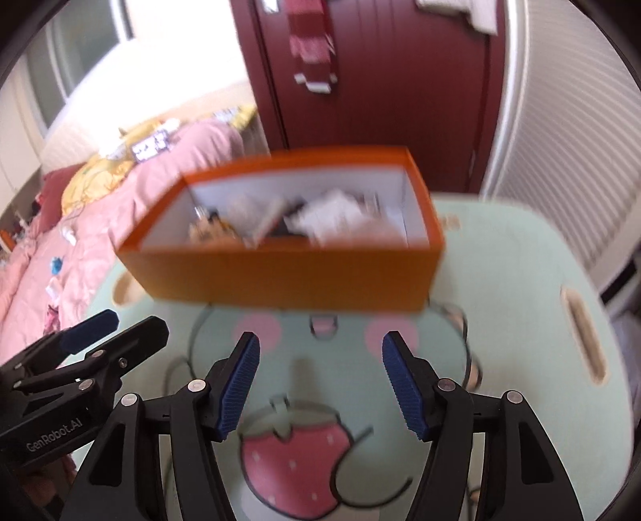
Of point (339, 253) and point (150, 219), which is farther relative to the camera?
point (150, 219)

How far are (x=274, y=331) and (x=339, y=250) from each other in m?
0.080

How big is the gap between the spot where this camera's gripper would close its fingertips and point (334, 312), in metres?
0.038

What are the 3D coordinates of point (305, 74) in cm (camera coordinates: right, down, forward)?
(-3.9, -51.9, 49.3)

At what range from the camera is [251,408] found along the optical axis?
0.424ft

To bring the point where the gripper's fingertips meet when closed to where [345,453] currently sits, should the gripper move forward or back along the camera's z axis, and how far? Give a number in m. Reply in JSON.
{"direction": "back", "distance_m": 0.022}

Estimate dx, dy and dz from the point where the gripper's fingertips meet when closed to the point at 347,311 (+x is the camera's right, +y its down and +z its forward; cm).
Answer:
(1.7, -1.0, 3.4)

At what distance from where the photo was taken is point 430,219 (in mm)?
135

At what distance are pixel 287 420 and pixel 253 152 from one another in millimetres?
767

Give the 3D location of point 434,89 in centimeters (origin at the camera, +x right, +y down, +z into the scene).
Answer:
(34.0, -54.7, 52.4)

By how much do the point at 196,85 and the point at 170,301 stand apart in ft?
2.657

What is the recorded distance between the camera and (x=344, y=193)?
21.5 cm

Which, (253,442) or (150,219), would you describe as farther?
(150,219)

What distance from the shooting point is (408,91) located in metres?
0.554

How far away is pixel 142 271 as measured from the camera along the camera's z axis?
0.161 metres

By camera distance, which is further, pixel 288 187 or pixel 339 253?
pixel 288 187

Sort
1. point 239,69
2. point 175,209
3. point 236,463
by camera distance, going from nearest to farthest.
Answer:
point 236,463 < point 175,209 < point 239,69

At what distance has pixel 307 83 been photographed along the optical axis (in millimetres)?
515

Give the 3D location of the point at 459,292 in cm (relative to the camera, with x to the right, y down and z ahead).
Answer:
(10.5, 1.5, 16.6)

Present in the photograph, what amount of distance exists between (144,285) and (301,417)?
172 mm

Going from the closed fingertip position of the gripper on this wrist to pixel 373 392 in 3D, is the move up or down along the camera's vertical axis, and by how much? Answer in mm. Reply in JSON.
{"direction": "down", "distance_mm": 33}

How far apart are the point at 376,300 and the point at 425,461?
0.335 feet

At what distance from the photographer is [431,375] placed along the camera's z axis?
78 mm

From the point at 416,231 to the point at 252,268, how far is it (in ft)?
0.381

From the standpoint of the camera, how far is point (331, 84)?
576 mm

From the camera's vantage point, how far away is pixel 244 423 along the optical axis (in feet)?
0.402

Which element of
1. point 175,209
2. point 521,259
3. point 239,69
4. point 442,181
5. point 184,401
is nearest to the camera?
point 184,401
